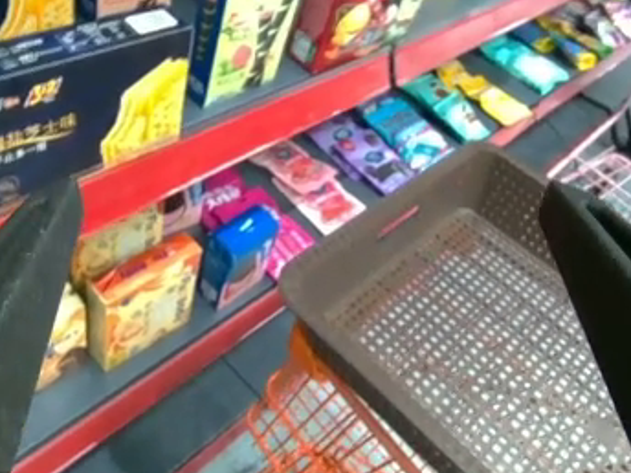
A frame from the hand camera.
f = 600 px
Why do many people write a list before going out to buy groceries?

A list helps them remember what they need and avoid unnecessary purchases.

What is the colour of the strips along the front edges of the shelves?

Red

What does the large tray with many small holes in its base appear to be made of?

The tray appears to be made of plastic.

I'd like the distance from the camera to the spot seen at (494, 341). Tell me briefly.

About 63.3 centimetres.

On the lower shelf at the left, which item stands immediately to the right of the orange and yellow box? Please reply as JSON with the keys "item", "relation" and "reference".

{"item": "blue box", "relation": "next to", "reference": "orange and yellow box"}

